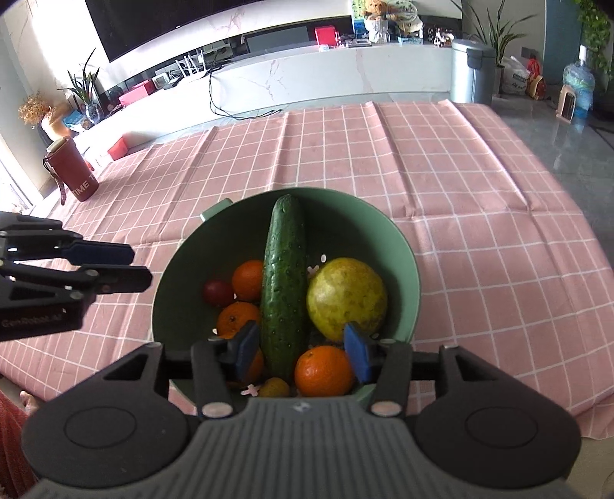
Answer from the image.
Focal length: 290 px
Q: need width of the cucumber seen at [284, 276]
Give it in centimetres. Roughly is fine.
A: 4 centimetres
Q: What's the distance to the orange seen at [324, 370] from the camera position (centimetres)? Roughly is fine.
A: 19 centimetres
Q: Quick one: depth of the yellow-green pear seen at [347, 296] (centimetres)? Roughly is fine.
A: 20 centimetres
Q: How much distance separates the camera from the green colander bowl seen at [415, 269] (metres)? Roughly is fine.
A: 0.18 metres
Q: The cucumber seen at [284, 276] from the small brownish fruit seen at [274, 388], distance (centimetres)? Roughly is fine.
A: 9 centimetres
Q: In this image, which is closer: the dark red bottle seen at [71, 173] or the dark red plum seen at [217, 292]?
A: the dark red plum
